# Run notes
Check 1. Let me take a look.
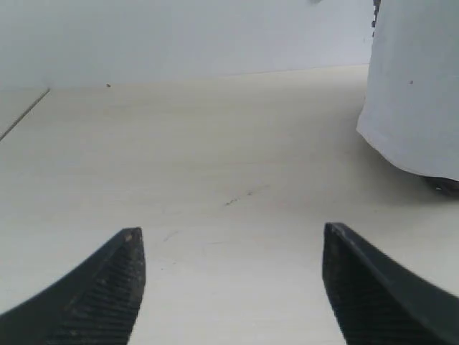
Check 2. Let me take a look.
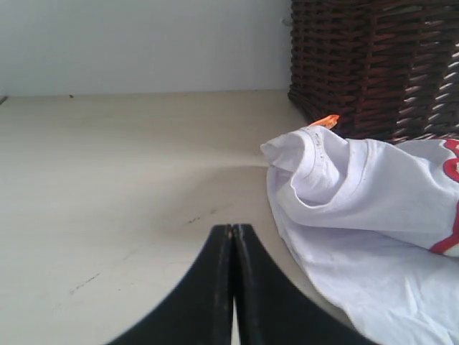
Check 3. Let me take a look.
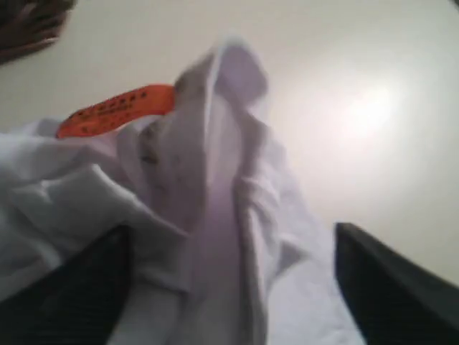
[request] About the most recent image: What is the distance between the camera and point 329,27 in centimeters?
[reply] 42.1
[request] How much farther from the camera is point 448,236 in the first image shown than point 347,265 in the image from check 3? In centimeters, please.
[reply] 20.7
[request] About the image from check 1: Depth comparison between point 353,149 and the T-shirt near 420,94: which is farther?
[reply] point 353,149
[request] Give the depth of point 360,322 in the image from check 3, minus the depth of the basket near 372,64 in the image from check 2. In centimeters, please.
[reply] -28.6
